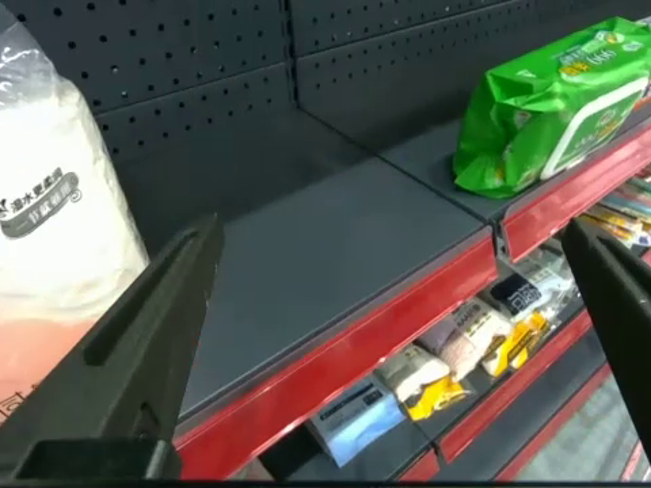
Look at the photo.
Compute the depth of the spot at (379, 130) in camera coordinates. (in inches) 19.6
The white tissue pack at (11, 258) is less than 5.7 in from camera, true? Yes or no? no
Roughly how far is the white tissue pack at (11, 258) from the spot at (324, 309) in the actual scene, in inches? 6.8
Report the depth value at the spot at (332, 22). (in inches) 21.2
